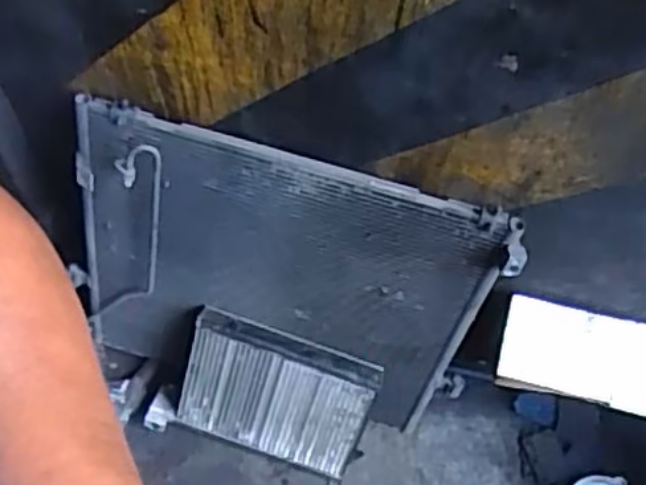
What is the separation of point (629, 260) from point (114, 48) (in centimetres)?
63.6

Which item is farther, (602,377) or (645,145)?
(602,377)

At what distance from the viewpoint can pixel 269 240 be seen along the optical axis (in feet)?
3.573

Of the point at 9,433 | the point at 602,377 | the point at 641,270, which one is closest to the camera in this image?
the point at 9,433

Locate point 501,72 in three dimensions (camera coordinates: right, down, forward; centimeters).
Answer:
(16.0, -15.3, 75.9)

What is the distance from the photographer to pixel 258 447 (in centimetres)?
131.3

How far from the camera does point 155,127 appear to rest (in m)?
0.982

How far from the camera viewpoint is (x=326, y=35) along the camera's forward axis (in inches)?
30.49

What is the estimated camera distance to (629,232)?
94.3cm

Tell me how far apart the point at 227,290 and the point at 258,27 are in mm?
479

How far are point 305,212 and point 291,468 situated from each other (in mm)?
489

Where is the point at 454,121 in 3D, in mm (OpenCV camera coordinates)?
(132, -122, 846)

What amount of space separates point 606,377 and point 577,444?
10.84 inches

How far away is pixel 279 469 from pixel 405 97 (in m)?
0.715

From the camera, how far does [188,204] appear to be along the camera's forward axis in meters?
1.064

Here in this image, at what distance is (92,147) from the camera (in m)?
1.020

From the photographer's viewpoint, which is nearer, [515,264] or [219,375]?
[515,264]

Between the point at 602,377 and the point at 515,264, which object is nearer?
the point at 515,264

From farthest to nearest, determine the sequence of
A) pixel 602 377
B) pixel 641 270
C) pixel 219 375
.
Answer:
pixel 219 375 → pixel 602 377 → pixel 641 270

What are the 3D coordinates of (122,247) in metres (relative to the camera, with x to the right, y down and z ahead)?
(-0.278, 0.006, 1.154)

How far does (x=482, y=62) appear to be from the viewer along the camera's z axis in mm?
756

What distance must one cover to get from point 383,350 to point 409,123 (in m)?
0.420

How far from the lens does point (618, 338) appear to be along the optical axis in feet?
3.766
